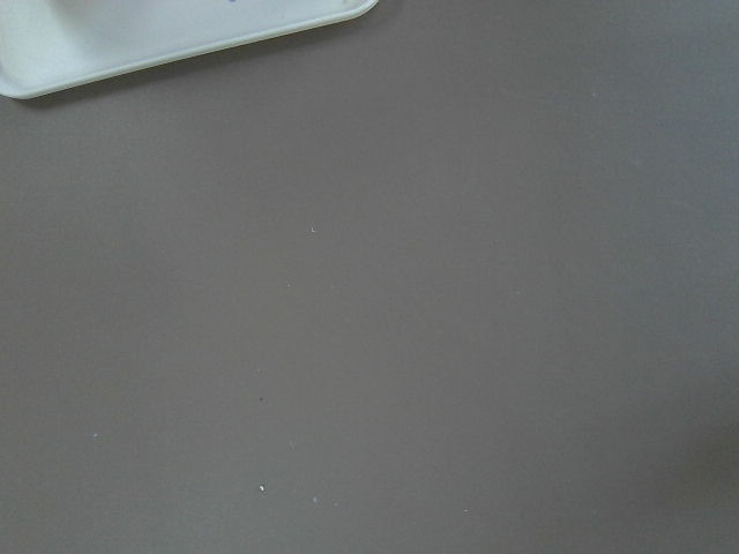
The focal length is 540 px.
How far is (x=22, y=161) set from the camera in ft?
1.292

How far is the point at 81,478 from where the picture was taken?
0.380 metres

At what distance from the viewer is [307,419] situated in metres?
0.367

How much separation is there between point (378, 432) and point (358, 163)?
18.4 centimetres

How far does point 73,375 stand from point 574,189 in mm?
372

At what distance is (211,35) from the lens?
379 mm

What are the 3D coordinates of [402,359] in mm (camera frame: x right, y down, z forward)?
(22, 54, 363)

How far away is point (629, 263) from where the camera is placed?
1.154ft

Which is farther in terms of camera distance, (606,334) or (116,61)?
(116,61)

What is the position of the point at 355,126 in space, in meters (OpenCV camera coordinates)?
(-0.010, -0.107, 0.372)

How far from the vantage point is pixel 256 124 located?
0.379 meters

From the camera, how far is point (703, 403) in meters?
0.344

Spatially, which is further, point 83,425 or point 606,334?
point 83,425

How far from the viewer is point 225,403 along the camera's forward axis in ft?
1.222

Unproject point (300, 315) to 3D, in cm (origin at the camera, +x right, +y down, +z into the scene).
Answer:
(-4.8, 2.4, 37.0)

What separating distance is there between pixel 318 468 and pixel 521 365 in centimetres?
15.3

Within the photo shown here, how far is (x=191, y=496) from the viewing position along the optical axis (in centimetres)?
37.2

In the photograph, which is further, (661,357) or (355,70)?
(355,70)

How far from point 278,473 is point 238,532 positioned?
0.049m

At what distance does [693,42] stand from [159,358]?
1.380ft

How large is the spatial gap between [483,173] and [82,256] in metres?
0.290
